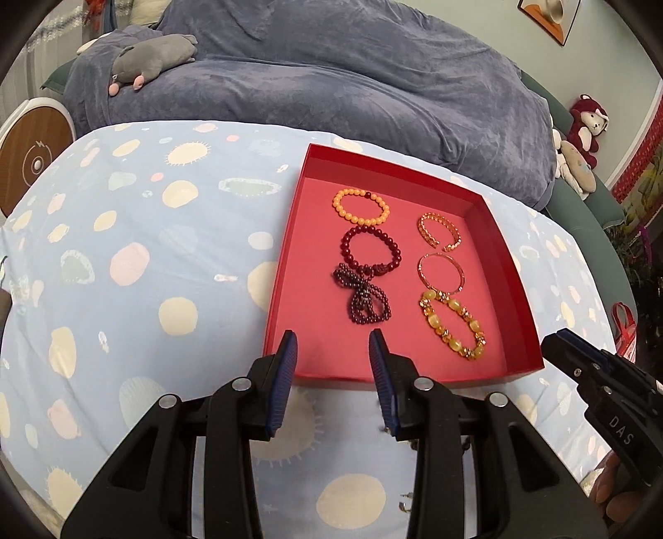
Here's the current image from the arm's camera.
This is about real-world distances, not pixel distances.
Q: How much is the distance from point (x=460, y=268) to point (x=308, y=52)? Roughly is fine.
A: 111 cm
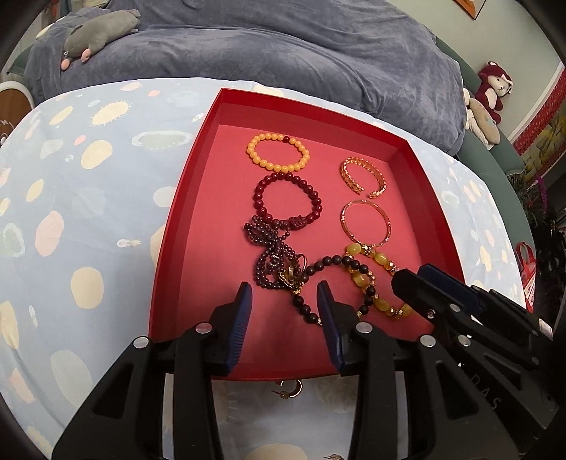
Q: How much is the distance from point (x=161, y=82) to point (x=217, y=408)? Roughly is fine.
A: 42 cm
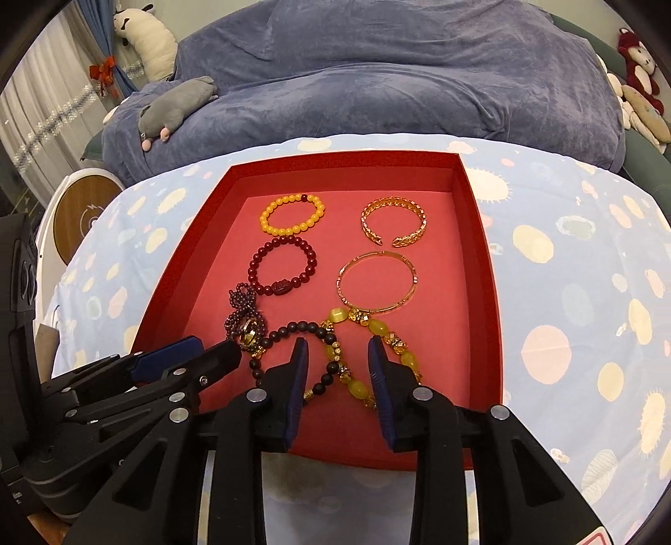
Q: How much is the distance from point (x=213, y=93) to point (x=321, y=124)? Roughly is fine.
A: 77 cm
